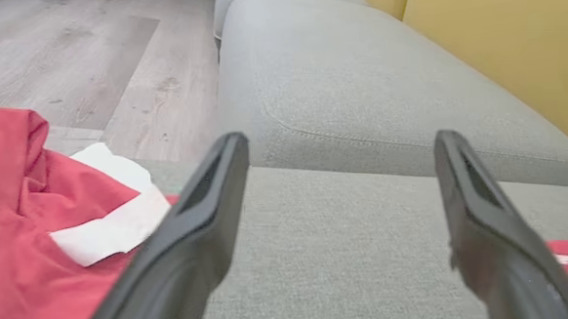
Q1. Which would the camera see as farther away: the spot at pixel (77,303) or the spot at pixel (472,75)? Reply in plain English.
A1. The more distant is the spot at pixel (472,75).

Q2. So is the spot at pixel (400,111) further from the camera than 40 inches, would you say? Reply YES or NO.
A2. NO

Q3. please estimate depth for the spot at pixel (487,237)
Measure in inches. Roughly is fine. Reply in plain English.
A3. Looks like 3 inches.

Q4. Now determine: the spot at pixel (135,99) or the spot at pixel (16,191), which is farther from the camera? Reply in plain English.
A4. The spot at pixel (135,99) is the farther one.

